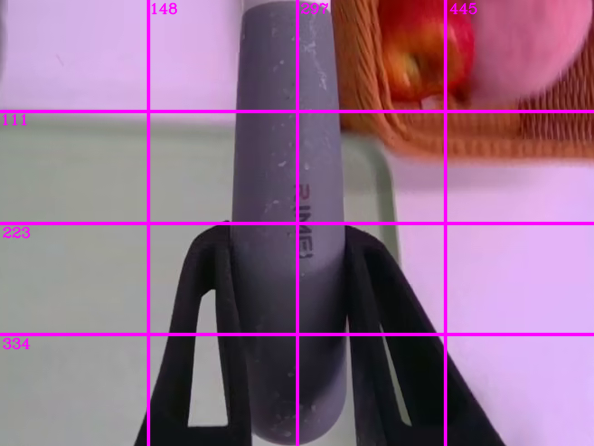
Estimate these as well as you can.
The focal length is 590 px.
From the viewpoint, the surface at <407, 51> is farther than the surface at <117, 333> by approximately 79 millimeters.
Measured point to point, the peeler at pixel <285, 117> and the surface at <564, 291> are 547 millimeters apart.
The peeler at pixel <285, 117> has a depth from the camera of 124 millimeters.
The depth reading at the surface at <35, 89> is 315 millimeters.
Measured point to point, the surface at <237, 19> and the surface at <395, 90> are 117 millimeters apart.
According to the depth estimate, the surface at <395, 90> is 404 millimeters from the camera.
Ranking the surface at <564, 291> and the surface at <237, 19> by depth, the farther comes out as the surface at <564, 291>.
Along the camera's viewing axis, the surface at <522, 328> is 549 millimeters out.
